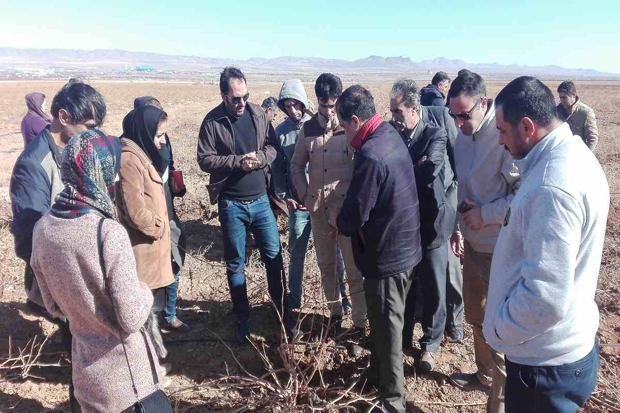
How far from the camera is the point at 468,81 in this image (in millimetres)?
2783

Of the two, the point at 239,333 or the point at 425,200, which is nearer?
the point at 425,200

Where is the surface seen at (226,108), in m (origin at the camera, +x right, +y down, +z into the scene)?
(-0.69, -0.81, 3.49)

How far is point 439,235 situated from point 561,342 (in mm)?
1613

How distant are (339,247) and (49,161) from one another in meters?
2.25

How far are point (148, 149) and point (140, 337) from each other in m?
1.56

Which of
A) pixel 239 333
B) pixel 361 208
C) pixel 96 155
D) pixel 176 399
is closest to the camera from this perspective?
pixel 96 155

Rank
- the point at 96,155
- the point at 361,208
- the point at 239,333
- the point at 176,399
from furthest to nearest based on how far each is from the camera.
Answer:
the point at 239,333 > the point at 176,399 > the point at 361,208 > the point at 96,155

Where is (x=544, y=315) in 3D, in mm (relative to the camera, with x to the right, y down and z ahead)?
(826, 382, 1491)

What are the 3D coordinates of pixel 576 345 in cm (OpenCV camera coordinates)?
(101, 52, 160)

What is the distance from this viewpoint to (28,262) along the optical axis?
2883 mm

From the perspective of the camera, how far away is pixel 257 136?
11.7ft

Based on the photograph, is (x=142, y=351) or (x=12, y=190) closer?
(x=142, y=351)

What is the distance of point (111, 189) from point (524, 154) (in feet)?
5.48

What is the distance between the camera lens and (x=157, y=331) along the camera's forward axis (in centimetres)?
210

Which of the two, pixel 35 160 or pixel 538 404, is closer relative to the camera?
pixel 538 404

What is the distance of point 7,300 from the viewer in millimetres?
4492

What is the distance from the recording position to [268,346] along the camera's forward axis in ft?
12.0

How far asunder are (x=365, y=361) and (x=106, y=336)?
84.8 inches

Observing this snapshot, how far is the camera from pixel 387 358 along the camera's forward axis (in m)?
2.62

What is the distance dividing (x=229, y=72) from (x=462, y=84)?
1.81 meters

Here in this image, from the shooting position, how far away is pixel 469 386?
3.11m

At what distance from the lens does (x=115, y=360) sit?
1793 mm
